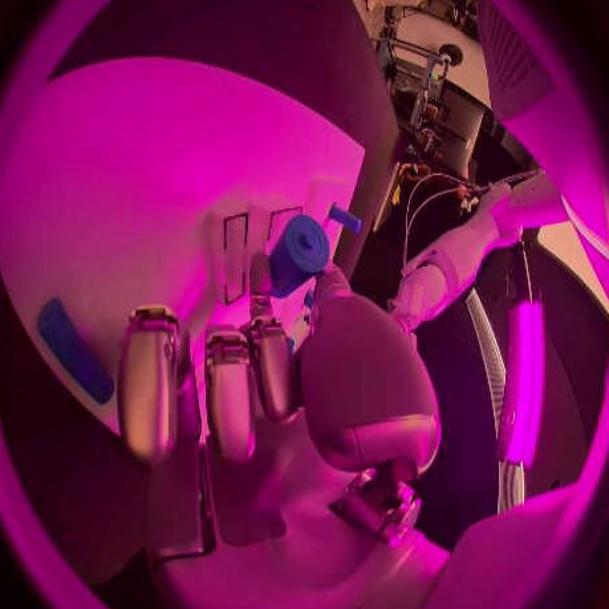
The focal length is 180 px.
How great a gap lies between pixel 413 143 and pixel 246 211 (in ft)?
2.115

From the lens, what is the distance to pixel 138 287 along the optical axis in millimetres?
69

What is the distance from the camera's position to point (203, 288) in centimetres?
11.2

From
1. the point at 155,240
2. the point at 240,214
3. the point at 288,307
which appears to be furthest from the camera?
the point at 288,307

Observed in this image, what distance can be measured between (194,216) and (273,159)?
68mm

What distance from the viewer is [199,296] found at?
112 millimetres

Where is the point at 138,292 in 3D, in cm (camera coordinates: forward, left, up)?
(7.0, 8.9, 0.5)

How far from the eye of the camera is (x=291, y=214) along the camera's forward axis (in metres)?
0.135

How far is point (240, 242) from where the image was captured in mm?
110

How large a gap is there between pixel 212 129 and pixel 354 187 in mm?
282

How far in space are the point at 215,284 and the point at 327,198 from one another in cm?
16.2

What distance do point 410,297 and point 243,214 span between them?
1.054 ft

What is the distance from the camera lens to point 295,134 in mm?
118

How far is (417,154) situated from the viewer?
46.5cm

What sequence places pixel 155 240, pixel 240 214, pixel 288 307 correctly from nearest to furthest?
pixel 155 240, pixel 240 214, pixel 288 307

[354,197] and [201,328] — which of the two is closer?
[201,328]

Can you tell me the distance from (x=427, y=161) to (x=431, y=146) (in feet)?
0.144

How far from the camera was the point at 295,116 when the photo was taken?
0.108 m

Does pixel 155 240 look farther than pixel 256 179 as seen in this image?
No

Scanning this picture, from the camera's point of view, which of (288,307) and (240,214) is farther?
(288,307)

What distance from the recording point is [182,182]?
0.227 ft

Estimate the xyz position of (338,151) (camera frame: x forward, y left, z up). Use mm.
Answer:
(185, -43, 148)

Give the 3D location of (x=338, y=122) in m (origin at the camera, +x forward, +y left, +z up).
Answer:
(0.157, -0.040, 0.161)
